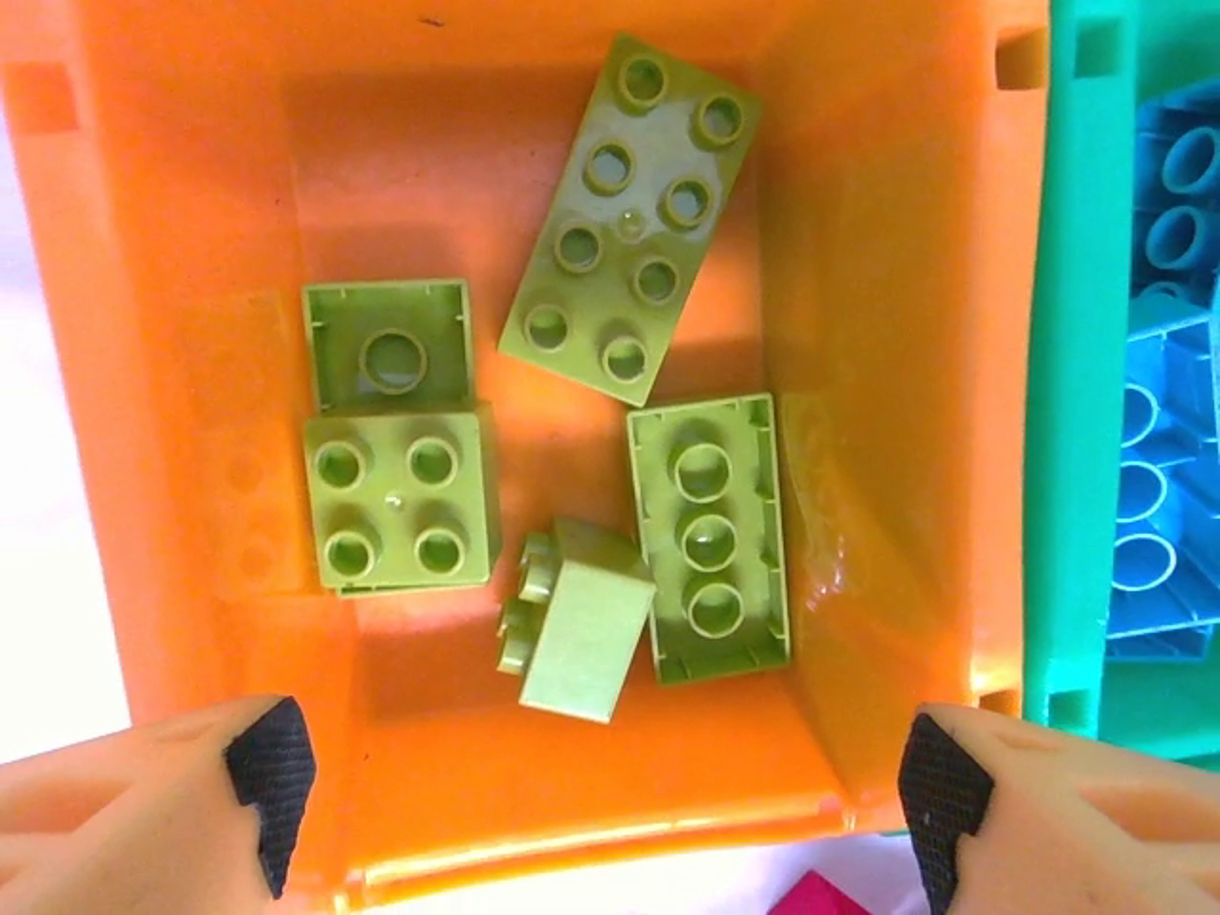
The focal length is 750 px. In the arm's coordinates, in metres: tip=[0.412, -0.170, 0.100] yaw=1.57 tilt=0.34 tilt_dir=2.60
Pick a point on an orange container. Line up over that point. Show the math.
Orange container: at (172, 210)
Spot straight below the gripper: (554, 595)
Gap right in the picture ≈ -0.054 m
Gap up in the picture ≈ 0.065 m
Picture right, in the arm's axes = (cos(yaw), sin(yaw)) = (cos(1.57), sin(1.57)) = (0.001, 1.000)
Picture up, in the arm's axes = (-sin(yaw), cos(yaw)) = (-1.000, 0.001)
Move = gap right × picture right + gap up × picture up = -0.054 × (0.001, 1.000) + 0.065 × (-1.000, 0.001) = (-0.065, -0.054) m
Target = tip + move = (0.412, -0.170) + (-0.065, -0.054) = (0.347, -0.224) m
Distance to move = √((-0.065)² + (-0.054)²) = 0.085 m
Lined up to begin with (within 0.02 m)? 0.085 ≥ 0.02, so no
